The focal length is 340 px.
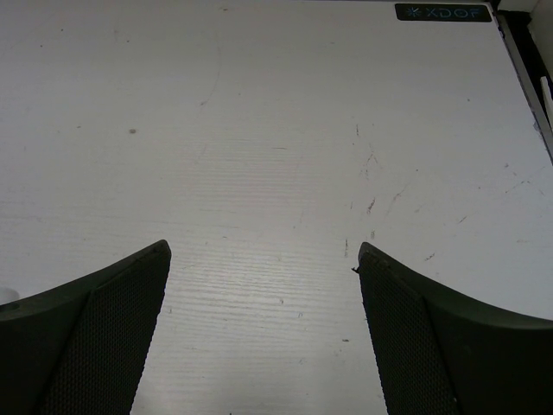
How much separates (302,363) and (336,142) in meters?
0.194

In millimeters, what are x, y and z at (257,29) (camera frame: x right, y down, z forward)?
(-22, -217, 399)

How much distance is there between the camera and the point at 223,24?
404 mm

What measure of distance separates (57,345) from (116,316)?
27mm

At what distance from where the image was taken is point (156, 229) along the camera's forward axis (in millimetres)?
278

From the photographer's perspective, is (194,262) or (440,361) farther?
(194,262)

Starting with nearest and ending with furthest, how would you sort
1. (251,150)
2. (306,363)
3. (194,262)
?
(306,363) < (194,262) < (251,150)

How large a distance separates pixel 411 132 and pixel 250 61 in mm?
189

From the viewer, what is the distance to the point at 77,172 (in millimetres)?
306

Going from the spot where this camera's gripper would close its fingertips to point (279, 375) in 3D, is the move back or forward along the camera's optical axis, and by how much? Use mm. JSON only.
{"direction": "forward", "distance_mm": 76}

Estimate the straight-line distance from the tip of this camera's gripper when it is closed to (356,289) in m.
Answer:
0.128

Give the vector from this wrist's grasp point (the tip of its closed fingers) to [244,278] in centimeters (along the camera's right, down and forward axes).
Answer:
(-1.8, 3.4, 10.8)

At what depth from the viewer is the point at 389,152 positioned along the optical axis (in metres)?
0.311

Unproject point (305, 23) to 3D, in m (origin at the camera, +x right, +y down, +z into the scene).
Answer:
(0.034, -0.226, 0.403)

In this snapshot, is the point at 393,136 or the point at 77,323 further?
the point at 393,136

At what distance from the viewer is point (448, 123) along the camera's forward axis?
0.327m

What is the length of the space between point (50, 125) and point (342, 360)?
1.129ft

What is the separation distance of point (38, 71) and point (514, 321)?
18.55 inches

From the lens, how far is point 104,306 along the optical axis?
0.313 ft

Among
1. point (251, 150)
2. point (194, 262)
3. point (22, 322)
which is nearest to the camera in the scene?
point (22, 322)

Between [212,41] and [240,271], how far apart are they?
0.280m

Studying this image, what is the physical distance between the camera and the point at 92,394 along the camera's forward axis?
0.089 meters

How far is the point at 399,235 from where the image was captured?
0.272 metres

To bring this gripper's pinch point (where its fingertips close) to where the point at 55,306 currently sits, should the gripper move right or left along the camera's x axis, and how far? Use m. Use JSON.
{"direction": "left", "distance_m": 0.046}

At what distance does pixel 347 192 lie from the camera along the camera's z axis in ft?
0.958

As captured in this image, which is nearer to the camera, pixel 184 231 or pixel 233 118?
pixel 184 231

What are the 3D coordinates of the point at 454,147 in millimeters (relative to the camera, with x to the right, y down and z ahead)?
(165, -61, 313)
